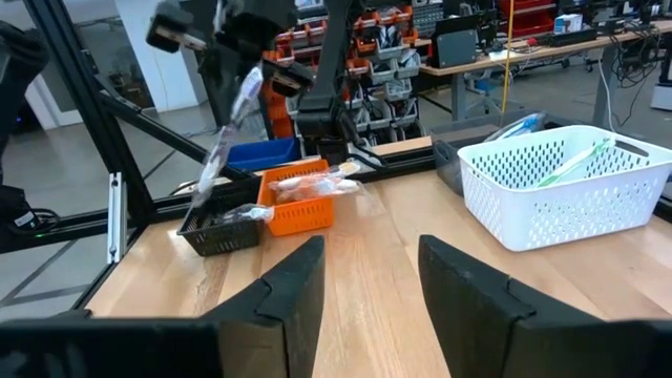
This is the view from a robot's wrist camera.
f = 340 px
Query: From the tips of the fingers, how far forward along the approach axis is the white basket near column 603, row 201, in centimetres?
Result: 23.6 centimetres
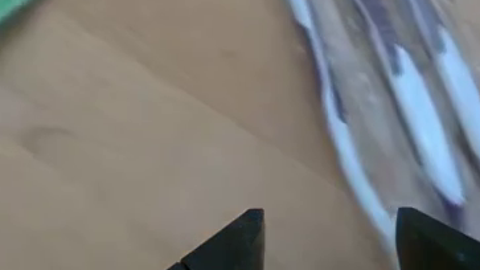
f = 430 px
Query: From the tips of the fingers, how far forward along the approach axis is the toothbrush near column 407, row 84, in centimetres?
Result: 5.9 centimetres
